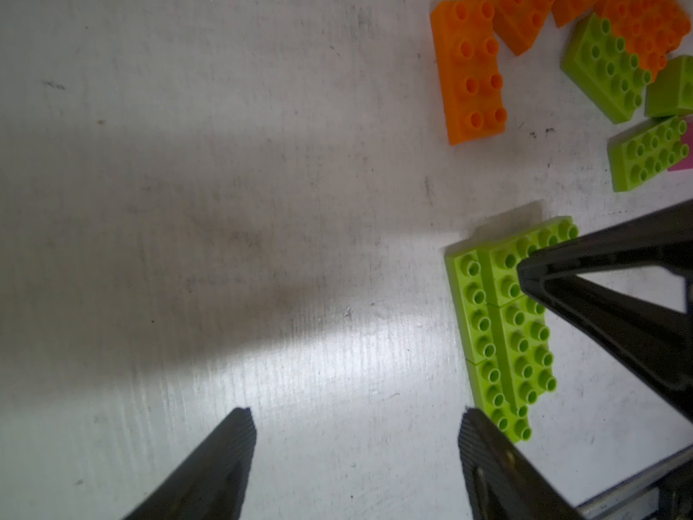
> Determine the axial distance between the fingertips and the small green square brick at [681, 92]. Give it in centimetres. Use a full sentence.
To be level with the small green square brick at [681, 92], the gripper must still advance 15.7 centimetres.
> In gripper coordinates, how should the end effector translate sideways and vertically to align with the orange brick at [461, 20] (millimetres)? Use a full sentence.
The alignment correction needed for the orange brick at [461, 20] in the gripper's frame is 51 millimetres to the right and 121 millimetres up.
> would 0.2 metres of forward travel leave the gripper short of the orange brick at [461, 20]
Nope
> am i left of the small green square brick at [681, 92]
Yep
